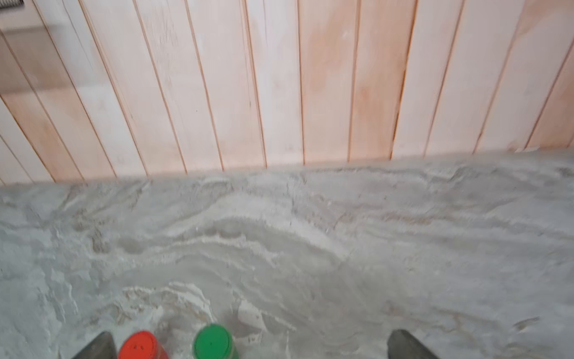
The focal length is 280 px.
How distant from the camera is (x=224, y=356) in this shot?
21.8 centimetres

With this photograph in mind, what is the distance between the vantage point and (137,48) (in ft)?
1.279

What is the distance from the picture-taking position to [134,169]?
0.500m

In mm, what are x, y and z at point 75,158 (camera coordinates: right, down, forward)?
(-398, -37, 486)

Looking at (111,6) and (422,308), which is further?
(111,6)

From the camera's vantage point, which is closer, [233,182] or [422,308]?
[422,308]

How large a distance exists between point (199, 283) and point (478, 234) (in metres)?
0.313

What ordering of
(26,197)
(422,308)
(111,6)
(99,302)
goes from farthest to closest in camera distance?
(26,197) → (111,6) → (99,302) → (422,308)

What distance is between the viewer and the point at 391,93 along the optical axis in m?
0.408

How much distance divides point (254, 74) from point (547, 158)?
1.349 ft

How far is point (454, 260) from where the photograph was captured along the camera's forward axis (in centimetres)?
31.0

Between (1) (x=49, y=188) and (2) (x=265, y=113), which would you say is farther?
(1) (x=49, y=188)

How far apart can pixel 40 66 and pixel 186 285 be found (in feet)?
1.304

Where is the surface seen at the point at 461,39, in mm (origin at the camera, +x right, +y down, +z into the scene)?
(205, -155, 367)

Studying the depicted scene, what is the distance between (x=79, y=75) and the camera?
40.9 centimetres

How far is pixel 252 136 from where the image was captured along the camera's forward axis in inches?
18.08

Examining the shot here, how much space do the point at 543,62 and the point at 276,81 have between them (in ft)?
1.056

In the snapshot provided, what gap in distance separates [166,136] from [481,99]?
18.43 inches

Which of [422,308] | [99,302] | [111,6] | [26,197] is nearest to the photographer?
[422,308]

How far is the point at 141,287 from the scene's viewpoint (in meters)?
0.308

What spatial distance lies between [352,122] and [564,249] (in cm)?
26.1

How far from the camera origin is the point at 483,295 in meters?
0.280

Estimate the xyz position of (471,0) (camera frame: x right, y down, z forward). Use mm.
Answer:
(202, -185, 344)
